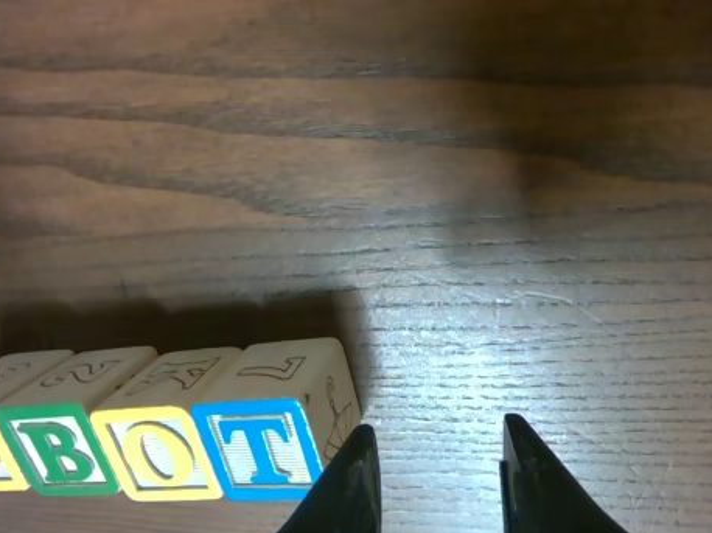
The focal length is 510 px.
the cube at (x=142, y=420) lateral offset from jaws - Left 7.1 cm
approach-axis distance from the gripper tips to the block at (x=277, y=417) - 2.1 cm
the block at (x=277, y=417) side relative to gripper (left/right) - Left
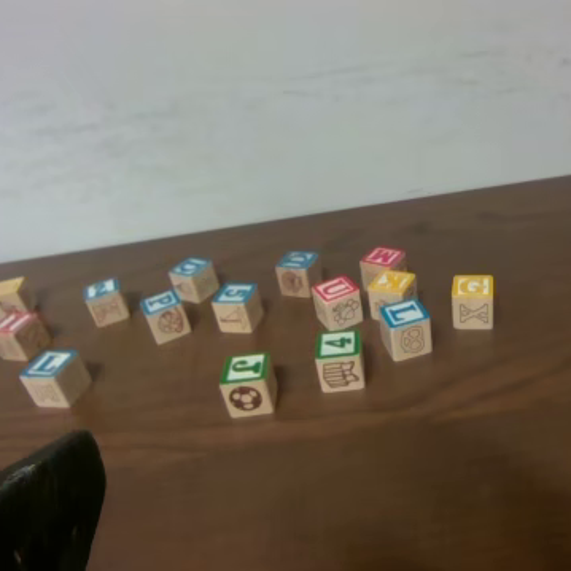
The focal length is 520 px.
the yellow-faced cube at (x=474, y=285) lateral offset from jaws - Right 8.9 cm
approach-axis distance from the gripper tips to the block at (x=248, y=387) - 20.2 cm
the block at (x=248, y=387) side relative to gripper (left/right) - Left
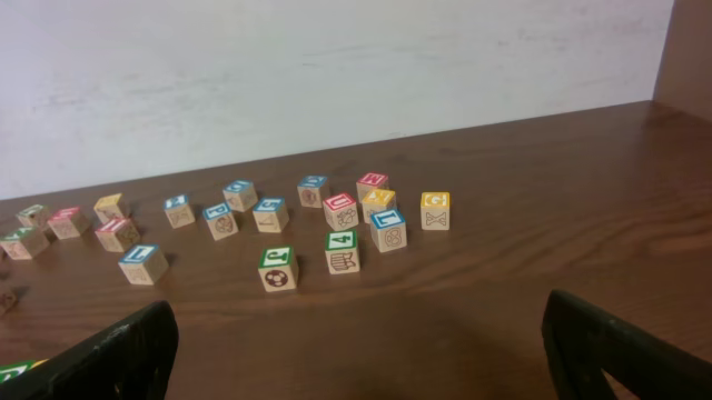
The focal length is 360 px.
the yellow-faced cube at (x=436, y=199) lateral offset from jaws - Right 8.9 cm
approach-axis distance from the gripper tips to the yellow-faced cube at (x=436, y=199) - 28.3 cm
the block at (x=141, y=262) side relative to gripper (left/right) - Left
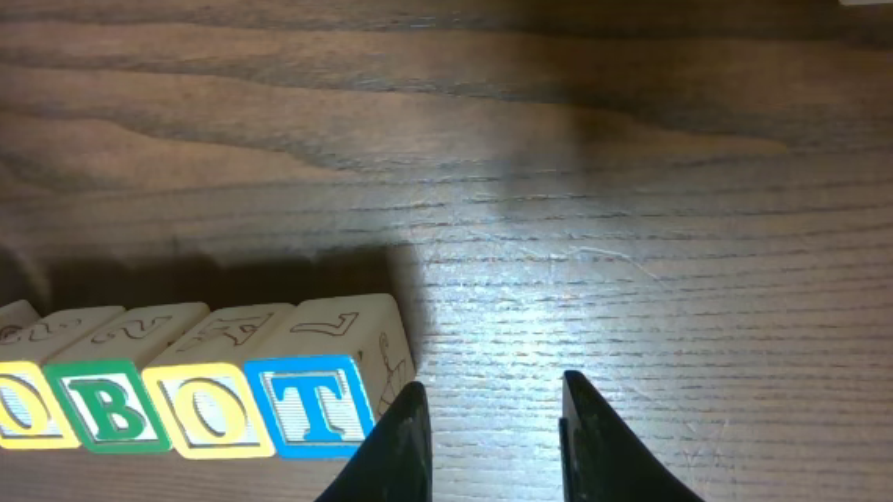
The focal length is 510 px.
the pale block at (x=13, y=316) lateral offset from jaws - Left 14.6 cm
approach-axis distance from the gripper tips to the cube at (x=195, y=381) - 2.7 cm
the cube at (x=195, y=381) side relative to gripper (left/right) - Left
